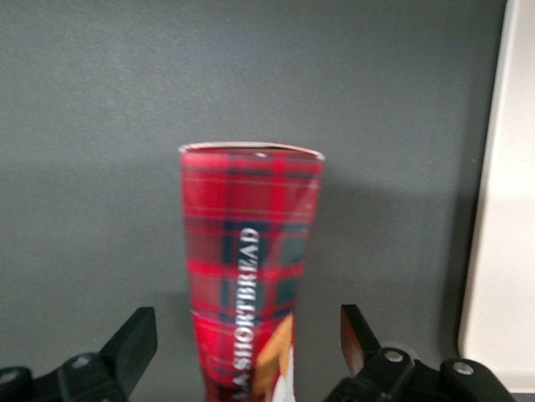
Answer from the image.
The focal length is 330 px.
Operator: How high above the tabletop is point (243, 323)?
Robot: 10.7cm
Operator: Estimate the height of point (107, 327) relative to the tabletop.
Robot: 0.0cm
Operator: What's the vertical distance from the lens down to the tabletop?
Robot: 19.5cm
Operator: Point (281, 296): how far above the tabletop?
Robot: 10.4cm
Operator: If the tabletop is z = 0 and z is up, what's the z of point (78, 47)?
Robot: 0.0cm
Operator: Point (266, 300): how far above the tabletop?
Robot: 10.6cm
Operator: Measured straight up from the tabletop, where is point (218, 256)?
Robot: 10.6cm
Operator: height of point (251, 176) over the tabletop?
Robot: 10.7cm
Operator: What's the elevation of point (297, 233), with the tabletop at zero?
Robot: 10.2cm
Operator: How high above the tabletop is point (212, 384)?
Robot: 10.2cm
